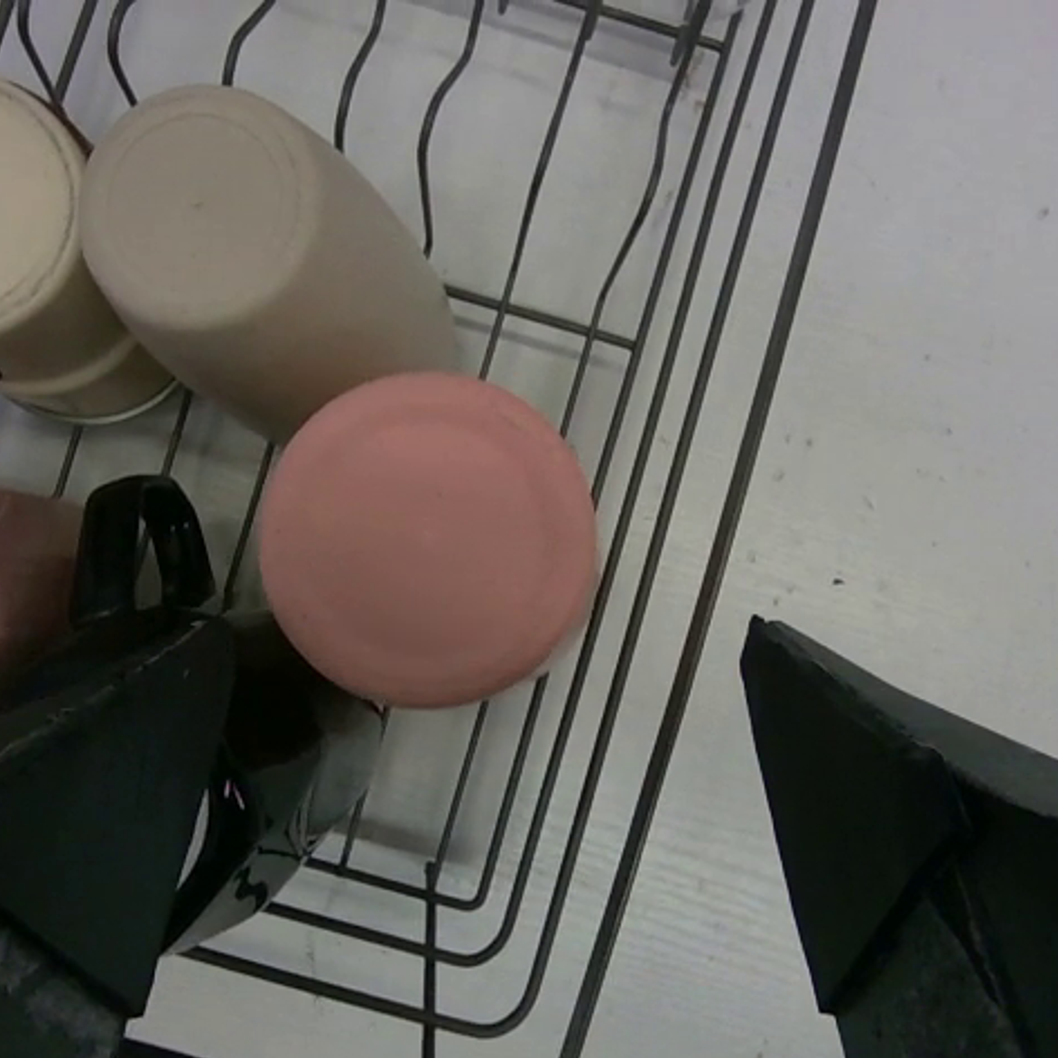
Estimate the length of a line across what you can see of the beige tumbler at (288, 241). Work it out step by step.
True size ~ 5.9 cm
Endpoints: (151, 351), (365, 180)
Size in pixels = sqrt((365 - 151)**2 + (351 - 180)**2) = 274 px
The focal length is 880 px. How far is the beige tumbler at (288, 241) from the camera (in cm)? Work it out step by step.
Distance from the camera = focal length * true size / size in pixels = 880 * 5.9 / 274 = 18.9 cm
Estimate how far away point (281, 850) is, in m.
0.194
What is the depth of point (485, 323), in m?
0.307
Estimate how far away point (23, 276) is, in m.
0.195
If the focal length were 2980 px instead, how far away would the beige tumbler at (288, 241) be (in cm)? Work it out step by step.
Distance from the camera = focal length * true size / size in pixels = 2980 * 5.9 / 274 = 64.2 cm
